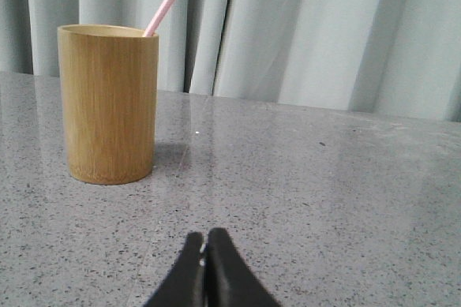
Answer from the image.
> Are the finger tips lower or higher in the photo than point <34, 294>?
higher
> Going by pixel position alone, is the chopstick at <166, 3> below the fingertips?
no
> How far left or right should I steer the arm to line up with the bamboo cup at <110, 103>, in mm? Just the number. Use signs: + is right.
-82
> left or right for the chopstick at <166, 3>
left
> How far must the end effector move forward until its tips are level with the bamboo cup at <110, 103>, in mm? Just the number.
209
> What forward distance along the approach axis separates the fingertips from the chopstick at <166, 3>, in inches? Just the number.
10.6
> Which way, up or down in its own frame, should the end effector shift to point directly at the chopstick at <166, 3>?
up
